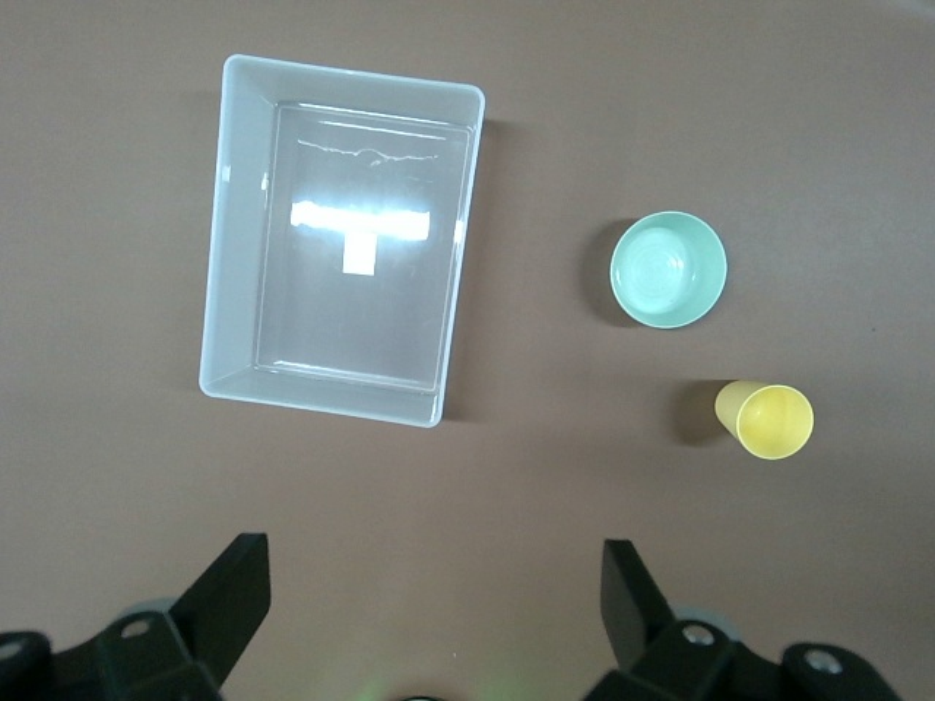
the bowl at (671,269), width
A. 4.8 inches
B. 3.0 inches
A.
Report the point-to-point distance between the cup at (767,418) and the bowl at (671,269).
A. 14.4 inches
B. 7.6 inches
B.
